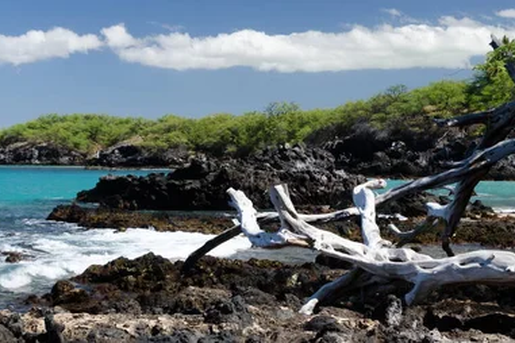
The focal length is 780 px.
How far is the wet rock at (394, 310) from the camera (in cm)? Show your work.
Opposite edges: (394, 295), (393, 326)
Physical size ≈ 33.6 cm
Apparent size = √((394 − 393)² + (326 − 295)²) = 31 px
Distance from the camera = focal length × physical size ÷ apparent size = 780 × 33.6 ÷ 31 = 845.4 cm
